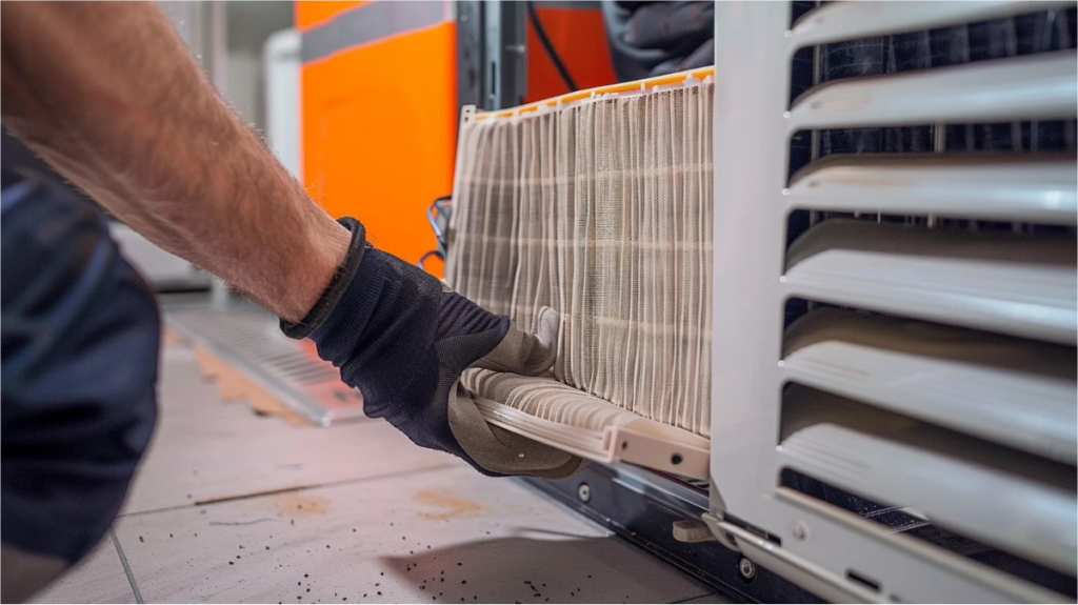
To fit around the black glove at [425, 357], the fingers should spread 10 cm.
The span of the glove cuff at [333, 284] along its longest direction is 8 cm.
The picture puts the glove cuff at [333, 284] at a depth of 75 cm.
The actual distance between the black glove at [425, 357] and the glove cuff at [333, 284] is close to 8 cm.
